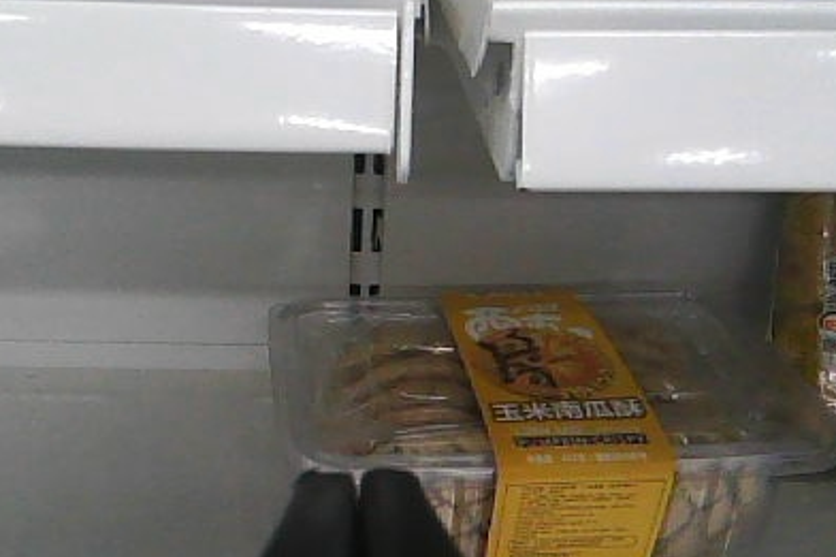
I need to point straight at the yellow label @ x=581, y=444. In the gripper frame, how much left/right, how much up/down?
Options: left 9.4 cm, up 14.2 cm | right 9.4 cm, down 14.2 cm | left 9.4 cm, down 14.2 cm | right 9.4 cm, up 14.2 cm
right 9.4 cm, down 14.2 cm
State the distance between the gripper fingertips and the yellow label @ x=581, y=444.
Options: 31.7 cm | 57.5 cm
31.7 cm
